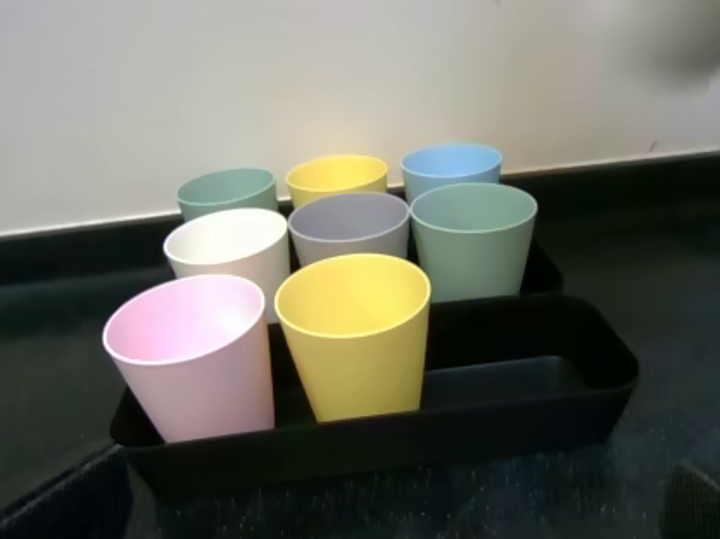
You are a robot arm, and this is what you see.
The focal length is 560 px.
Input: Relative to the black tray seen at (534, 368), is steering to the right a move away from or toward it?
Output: Toward.
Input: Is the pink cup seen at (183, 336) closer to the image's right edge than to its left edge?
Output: No.
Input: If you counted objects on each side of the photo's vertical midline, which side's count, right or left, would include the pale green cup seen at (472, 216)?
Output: Right.
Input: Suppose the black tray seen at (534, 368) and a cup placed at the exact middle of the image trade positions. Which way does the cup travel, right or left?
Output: Right.
